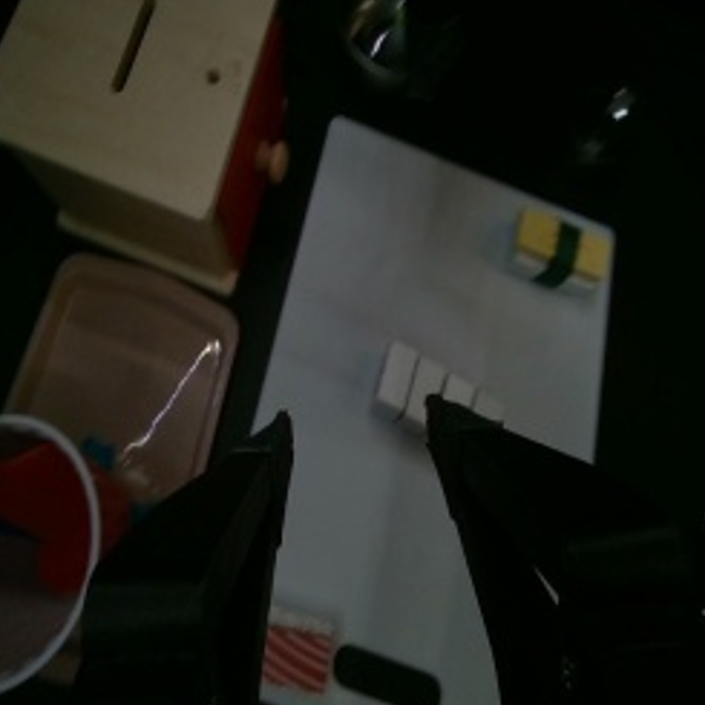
The straight-line distance between the surface at <530, 292> and the surface at <579, 246> is 0.046 m.
From the camera's viewpoint, the closer of the surface at <579, 246> and the surface at <162, 597> is the surface at <162, 597>.
As for the surface at <530, 292> and the surface at <355, 631>, the farther away is the surface at <530, 292>.
The surface at <194, 47> has a depth from the camera of 0.295 m.
From the viewpoint of this photo, the surface at <453, 548> is 0.338 m away.
The camera is separated from the surface at <21, 315> by 0.340 m.
